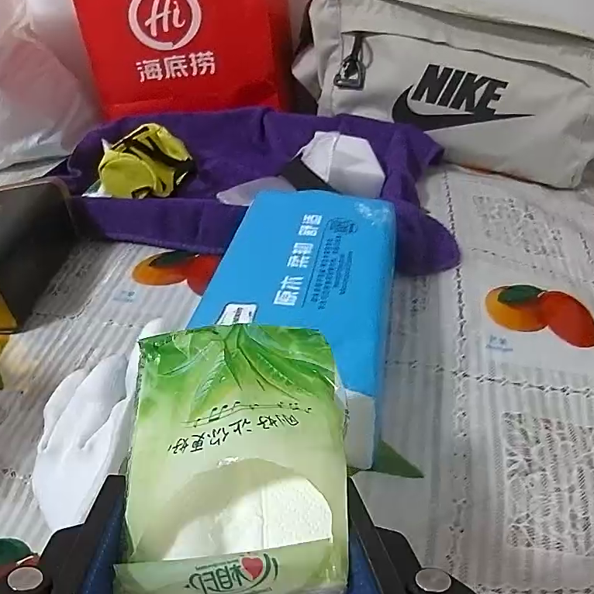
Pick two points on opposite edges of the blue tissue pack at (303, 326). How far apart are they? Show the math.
True size ≈ 8.8 cm
Opposite edges: (190, 317), (388, 333)
Size in pixels = √((388 - 190)² + (333 - 317)²) = 199 px
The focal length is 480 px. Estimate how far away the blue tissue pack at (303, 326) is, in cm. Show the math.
Depth = focal length × true size / size in pixels = 480 × 8.8 / 199 = 21.2 cm
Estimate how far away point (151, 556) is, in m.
0.094
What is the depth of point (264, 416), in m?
0.110
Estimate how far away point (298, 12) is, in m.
0.474
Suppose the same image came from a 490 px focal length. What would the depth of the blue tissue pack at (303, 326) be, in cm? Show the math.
Depth = focal length × true size / size in pixels = 490 × 8.8 / 199 = 21.7 cm
